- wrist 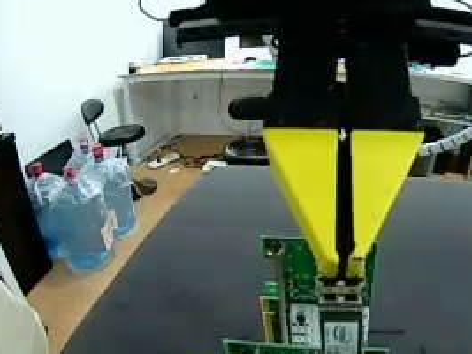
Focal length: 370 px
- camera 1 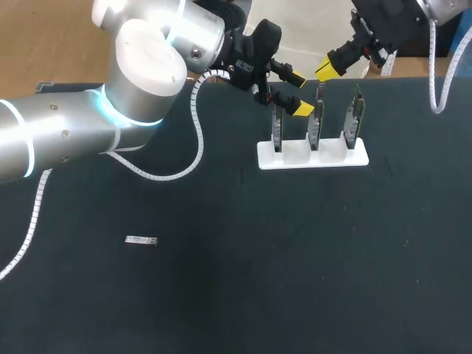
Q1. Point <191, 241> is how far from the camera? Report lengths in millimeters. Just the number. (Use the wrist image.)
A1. 482

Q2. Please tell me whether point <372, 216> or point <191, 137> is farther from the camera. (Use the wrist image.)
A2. point <191, 137>

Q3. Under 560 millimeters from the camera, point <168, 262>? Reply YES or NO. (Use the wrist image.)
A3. YES.

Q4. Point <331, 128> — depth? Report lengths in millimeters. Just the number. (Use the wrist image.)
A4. 113

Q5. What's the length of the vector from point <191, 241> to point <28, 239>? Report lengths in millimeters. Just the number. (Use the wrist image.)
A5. 1561

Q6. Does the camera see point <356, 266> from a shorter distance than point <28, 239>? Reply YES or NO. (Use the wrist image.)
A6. YES.

